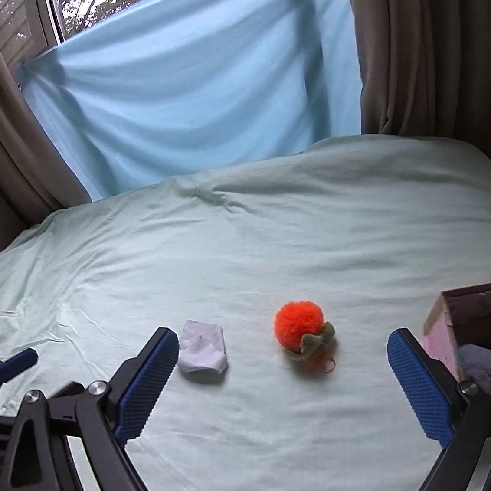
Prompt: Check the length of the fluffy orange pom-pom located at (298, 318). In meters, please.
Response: 0.071 meters end to end.

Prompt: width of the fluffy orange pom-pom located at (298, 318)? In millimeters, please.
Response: About 50 millimeters, judging by the image.

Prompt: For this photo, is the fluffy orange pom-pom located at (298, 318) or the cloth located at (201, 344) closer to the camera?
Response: The fluffy orange pom-pom is closer.

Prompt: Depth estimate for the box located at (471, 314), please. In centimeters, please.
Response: That's 30.6 centimeters.

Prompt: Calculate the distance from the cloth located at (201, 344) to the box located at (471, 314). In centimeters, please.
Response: Best guess: 41.1 centimeters.

